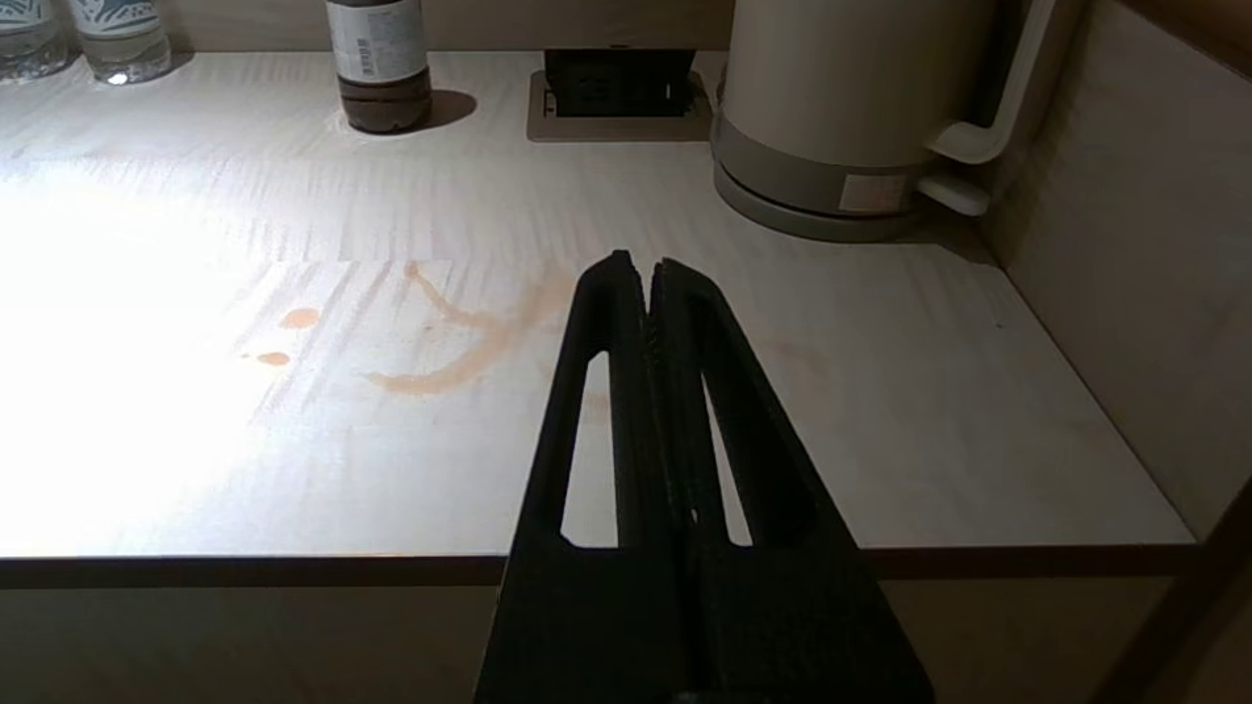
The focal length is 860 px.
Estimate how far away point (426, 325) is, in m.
0.438
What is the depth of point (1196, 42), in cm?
33.4
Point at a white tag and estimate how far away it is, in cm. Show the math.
Pixel: (375, 32)
Edges: (332, 45), (422, 34)
Size in the image = √((422 − 332)² + (45 − 34)²) = 91 px
Actual size ≈ 6.0 cm
Distance from the camera = focal length × actual size ÷ size in the image = 860 × 6.0 ÷ 91 = 56.7 cm
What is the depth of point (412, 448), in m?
0.373
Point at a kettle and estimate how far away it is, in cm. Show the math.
Pixel: (866, 1)
Edges: (734, 22), (1053, 79)
Size in the image = √((1053 − 734)² + (79 − 22)²) = 324 px
Actual size ≈ 16.8 cm
Distance from the camera = focal length × actual size ÷ size in the image = 860 × 16.8 ÷ 324 = 44.6 cm
